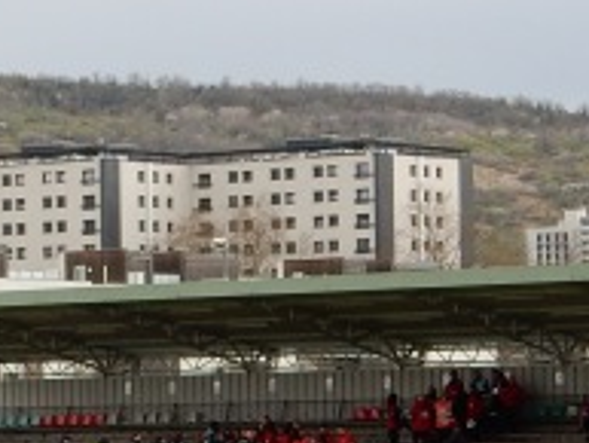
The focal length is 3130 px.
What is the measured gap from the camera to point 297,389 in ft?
245

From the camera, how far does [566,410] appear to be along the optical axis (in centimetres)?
6993

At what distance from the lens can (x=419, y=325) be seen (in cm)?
7127

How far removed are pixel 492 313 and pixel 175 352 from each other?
11415 mm

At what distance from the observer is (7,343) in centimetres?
7780

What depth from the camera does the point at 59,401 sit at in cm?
7777

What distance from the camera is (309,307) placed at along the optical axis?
228 feet

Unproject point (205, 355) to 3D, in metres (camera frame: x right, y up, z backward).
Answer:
(-2.17, -3.30, -76.79)

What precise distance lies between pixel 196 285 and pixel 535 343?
8.37 meters

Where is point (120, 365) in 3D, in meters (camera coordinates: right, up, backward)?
(-4.41, -3.64, -79.26)

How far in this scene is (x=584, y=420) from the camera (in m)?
66.1

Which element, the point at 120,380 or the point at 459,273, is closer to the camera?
the point at 459,273

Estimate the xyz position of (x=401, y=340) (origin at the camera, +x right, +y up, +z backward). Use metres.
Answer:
(2.50, -2.79, -73.62)

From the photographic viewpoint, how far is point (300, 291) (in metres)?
66.8

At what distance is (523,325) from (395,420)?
4.45 meters

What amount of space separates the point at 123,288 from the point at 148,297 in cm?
59

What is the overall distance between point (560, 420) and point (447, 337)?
12.8ft

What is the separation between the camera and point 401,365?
243ft

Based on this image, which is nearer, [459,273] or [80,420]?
[459,273]

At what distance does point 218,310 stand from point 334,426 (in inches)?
174
